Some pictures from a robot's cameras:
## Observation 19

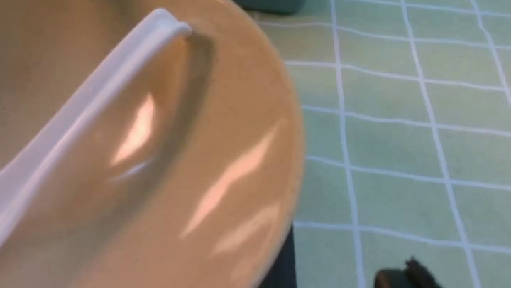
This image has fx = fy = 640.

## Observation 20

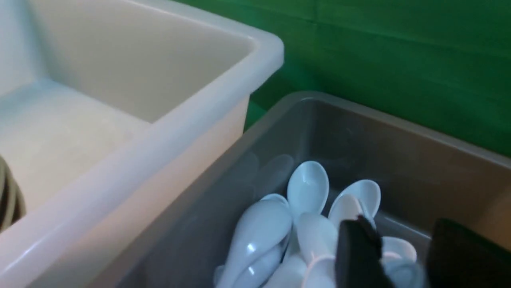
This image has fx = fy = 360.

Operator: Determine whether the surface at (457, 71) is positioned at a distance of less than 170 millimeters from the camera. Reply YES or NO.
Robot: NO.
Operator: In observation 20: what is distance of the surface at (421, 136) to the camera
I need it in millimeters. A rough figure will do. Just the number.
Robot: 307
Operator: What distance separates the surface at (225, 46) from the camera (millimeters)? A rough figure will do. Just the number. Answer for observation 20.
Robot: 343
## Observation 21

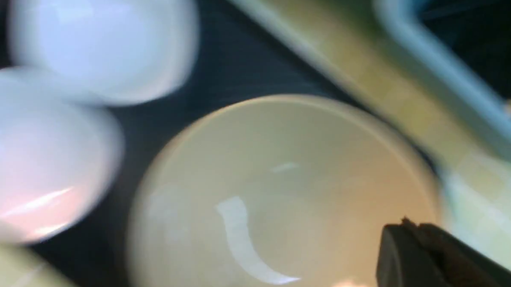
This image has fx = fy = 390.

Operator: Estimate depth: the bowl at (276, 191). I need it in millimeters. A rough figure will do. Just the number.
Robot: 338
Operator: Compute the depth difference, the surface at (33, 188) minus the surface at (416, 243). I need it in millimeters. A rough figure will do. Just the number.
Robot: 244
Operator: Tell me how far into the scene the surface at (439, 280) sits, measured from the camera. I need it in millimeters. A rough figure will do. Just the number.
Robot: 81
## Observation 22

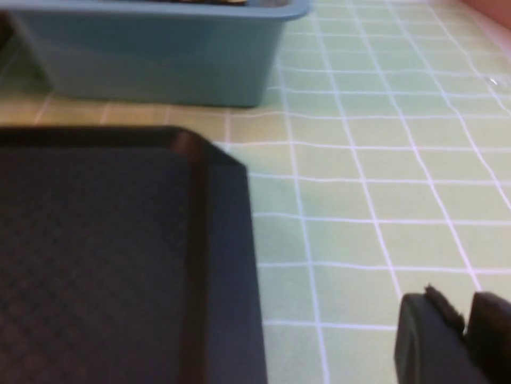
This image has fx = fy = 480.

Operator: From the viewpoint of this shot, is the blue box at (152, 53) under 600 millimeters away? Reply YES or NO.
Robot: YES.
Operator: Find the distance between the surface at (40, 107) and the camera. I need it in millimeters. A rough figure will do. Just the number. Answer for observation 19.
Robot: 256
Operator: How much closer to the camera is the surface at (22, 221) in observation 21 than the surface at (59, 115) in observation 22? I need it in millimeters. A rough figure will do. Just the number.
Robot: 52
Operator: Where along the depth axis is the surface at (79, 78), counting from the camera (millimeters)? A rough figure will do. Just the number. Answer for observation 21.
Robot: 346
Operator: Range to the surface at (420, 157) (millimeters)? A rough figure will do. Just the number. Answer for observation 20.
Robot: 317
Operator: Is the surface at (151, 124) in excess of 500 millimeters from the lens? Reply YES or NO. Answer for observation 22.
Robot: NO.
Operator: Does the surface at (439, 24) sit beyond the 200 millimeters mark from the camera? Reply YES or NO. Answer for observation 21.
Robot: YES.
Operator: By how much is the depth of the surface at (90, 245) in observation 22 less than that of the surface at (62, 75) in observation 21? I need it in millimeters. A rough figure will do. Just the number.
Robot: 64
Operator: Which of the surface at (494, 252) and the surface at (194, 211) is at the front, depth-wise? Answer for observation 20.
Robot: surface at (494, 252)
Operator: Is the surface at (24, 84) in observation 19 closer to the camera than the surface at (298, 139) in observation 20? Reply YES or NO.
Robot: YES.
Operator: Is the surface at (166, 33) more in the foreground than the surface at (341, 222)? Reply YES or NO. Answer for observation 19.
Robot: YES.
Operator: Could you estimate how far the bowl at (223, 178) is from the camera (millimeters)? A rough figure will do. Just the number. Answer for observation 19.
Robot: 209
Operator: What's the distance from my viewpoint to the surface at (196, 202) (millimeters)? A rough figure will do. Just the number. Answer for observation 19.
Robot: 214
